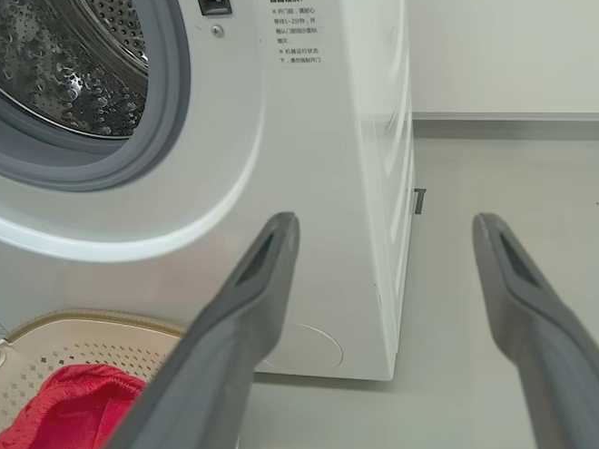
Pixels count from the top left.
<question>Give me the direct distance from the clothes seen at (x=60, y=430) to the point at (x=343, y=119). Report lengths in m. Reply in plain English.</question>
<answer>The actual distance between the clothes seen at (x=60, y=430) and the point at (x=343, y=119) is close to 0.371 metres.</answer>
<question>distance from camera to the point at (x=500, y=172) (m)? Reply in plain English.</question>
<answer>The point at (x=500, y=172) sits 0.834 metres from the camera.</answer>
<question>depth of the point at (x=495, y=48)
Report lengths in m. Reply in plain English.</question>
<answer>The point at (x=495, y=48) lies at roughly 0.793 metres from the camera.</answer>
<question>Estimate depth: the clothes seen at (x=60, y=430). Report lengths in m. Reply in plain English.</question>
<answer>The clothes seen at (x=60, y=430) sits 0.439 metres from the camera.</answer>
<question>Looking at this photo, what's the depth of the point at (x=544, y=315) (m)? Reply in plain English.</question>
<answer>Seen from the camera, the point at (x=544, y=315) lies at a depth of 0.071 metres.</answer>
<question>How far from the camera would you say the point at (x=62, y=219) is (m)? Reply in plain English.</question>
<answer>Looking through the camera, the point at (x=62, y=219) is about 0.491 metres away.</answer>
<question>Please compare the point at (x=521, y=120) and the point at (x=356, y=320) and say which is nearer to the camera. Reply in plain English.</question>
<answer>Comparing the point at (x=521, y=120) with the point at (x=356, y=320), the nearer to the camera is the point at (x=356, y=320).</answer>
<question>Looking at this photo, what's the depth of the point at (x=343, y=119) (m)? Reply in plain English.</question>
<answer>The point at (x=343, y=119) lies at roughly 0.309 metres from the camera.</answer>
